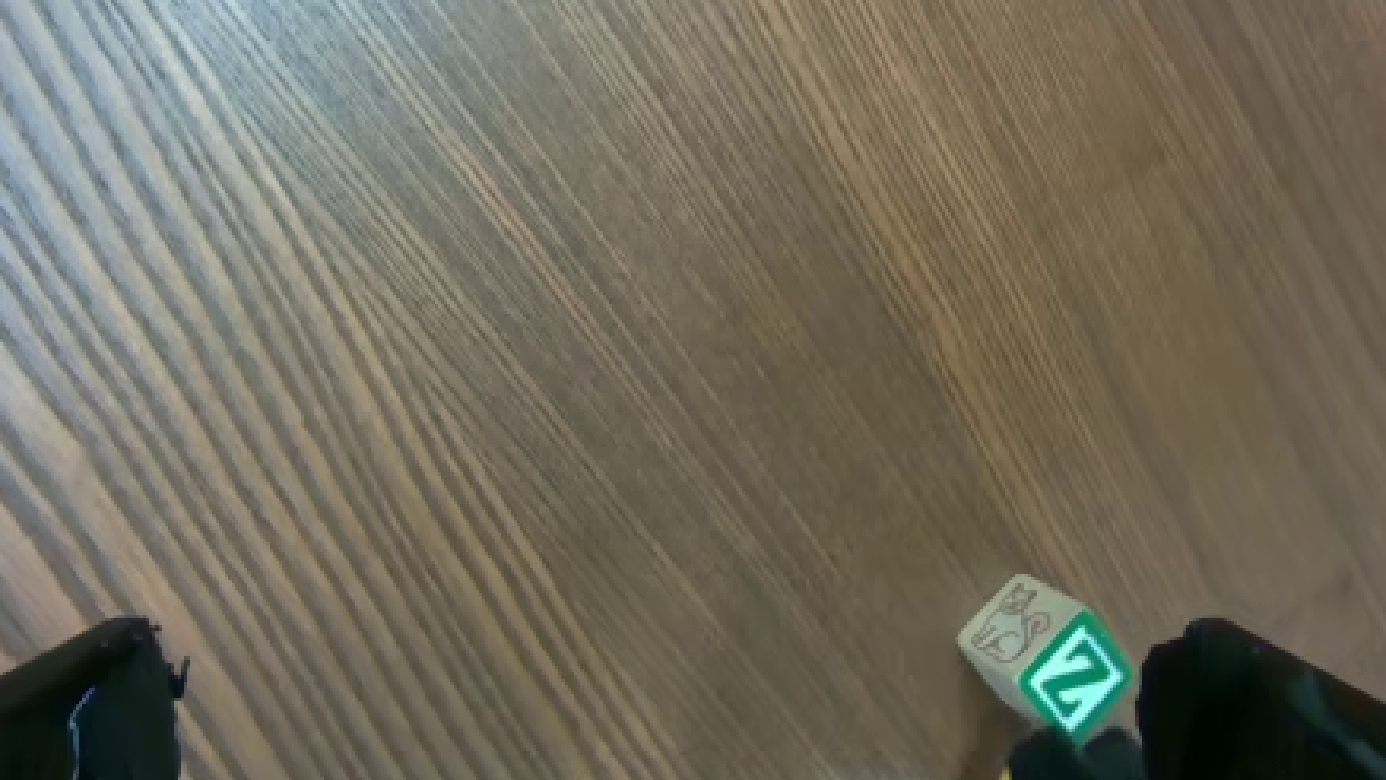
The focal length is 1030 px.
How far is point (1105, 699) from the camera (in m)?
0.288
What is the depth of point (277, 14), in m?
0.241
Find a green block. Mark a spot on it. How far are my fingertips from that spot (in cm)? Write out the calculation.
Where the fingertips would meet: at (669, 674), depth ≈ 9.5 cm
Green block: at (1079, 673), depth ≈ 28.6 cm
Forward = object depth - fingertip depth = 28.6 - 9.5 = 19.1 cm
Right of the fingertips ≈ 11.3 cm
Down from the fingertips ≈ 6.8 cm
Straight-line distance = √(forward² + right² + down²) = √(19.1² + 11.3² + 6.8²) = 23.2 cm
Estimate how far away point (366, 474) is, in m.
0.255
